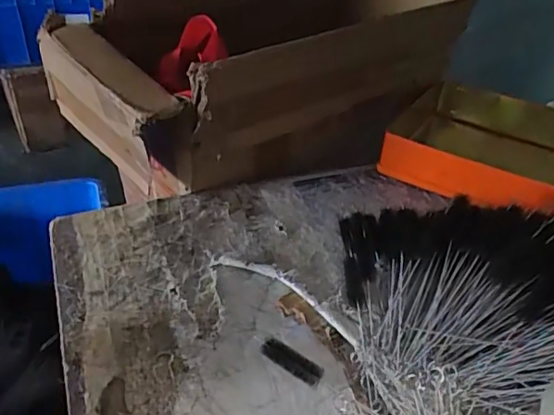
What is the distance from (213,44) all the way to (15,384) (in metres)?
0.641

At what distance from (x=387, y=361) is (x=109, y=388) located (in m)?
0.245

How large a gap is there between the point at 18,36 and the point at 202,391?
161.4cm

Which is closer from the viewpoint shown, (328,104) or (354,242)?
(354,242)

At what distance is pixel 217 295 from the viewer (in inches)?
21.17

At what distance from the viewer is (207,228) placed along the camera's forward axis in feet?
2.045

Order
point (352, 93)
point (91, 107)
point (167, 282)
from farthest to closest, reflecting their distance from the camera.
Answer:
point (352, 93) > point (91, 107) > point (167, 282)

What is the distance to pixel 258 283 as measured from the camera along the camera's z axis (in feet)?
1.849

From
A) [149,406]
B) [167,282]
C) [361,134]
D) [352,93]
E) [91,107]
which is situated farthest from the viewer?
[361,134]

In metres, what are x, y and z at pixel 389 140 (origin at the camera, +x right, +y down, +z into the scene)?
(0.149, -0.089, 0.694)

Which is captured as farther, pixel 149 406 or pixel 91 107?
pixel 91 107

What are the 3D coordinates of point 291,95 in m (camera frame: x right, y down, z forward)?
(0.018, -0.136, 0.641)

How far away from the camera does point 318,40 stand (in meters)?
0.616

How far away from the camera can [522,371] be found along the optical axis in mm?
450

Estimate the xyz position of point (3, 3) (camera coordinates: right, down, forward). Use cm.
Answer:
(-84.8, -63.3, 162.5)

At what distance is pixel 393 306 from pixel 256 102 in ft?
0.926

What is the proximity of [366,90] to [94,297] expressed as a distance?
438 mm

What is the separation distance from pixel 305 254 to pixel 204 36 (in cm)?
30.1

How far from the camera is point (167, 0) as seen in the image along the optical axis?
0.741 meters

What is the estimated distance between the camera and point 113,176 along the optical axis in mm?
1979

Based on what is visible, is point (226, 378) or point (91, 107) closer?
point (226, 378)

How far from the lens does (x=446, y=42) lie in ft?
2.478

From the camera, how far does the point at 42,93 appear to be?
5.847ft
